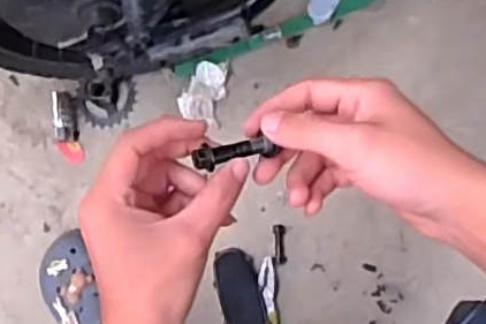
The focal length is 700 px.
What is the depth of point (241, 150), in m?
0.41
